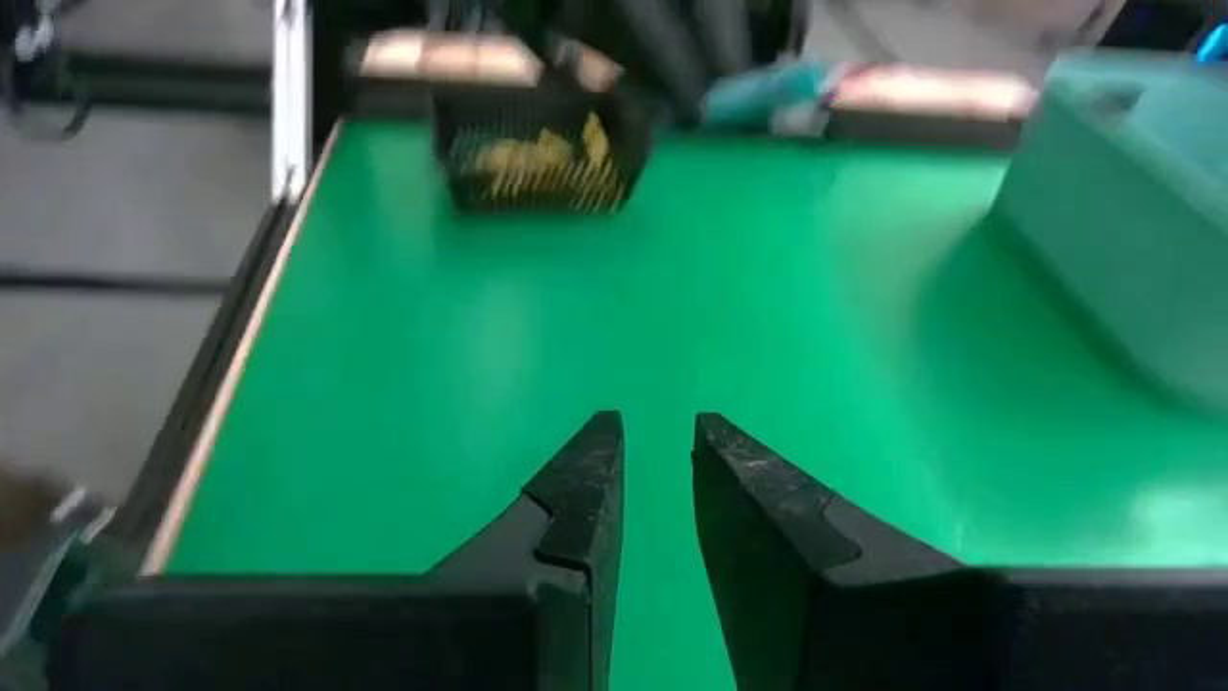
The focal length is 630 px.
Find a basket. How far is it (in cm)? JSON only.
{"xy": [543, 144], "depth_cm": 51.2}
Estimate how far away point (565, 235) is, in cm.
46.2
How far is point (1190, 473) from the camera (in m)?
0.369
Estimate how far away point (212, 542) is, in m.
0.278
